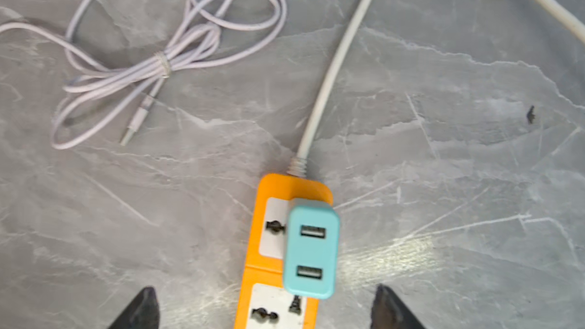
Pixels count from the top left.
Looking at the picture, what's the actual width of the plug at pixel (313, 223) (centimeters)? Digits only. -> 2.6
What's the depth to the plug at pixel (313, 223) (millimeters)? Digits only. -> 164
